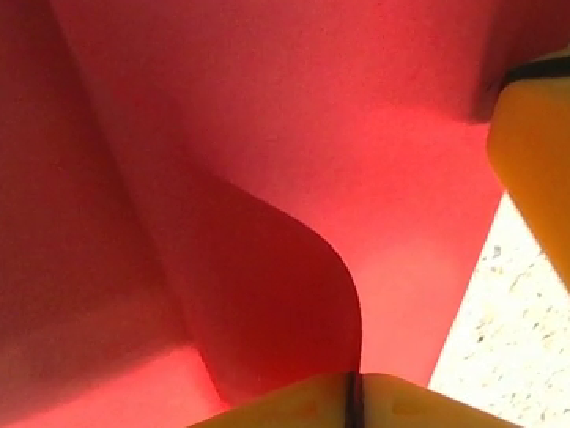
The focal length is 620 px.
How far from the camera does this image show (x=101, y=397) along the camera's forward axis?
100mm

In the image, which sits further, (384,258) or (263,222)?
(384,258)

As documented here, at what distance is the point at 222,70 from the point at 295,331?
45 millimetres

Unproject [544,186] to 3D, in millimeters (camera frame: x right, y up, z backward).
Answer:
(41, 4, -93)

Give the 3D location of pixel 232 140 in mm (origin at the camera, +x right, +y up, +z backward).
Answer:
(-7, 11, -89)

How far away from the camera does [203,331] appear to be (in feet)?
0.33

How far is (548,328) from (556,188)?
8.8 cm

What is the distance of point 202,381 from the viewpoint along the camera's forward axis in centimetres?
10.9

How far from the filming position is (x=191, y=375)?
107 mm

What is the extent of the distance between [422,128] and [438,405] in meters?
0.05

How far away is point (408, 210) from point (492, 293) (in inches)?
1.68

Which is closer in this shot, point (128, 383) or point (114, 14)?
point (114, 14)

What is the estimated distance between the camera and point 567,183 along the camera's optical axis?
0.289 feet

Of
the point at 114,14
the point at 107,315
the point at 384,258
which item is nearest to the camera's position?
the point at 114,14

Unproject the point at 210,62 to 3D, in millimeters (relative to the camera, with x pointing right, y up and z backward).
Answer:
(-10, 20, -82)

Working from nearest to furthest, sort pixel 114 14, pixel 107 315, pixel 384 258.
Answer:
pixel 114 14
pixel 107 315
pixel 384 258

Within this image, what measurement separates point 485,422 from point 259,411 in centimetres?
2.7

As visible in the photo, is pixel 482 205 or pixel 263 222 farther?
pixel 482 205

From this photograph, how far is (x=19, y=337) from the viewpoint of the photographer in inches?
3.45

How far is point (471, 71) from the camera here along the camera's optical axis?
106 millimetres

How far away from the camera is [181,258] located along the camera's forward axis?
0.305 ft

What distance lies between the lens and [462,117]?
0.360 ft

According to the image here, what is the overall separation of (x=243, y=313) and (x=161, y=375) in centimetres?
1.7
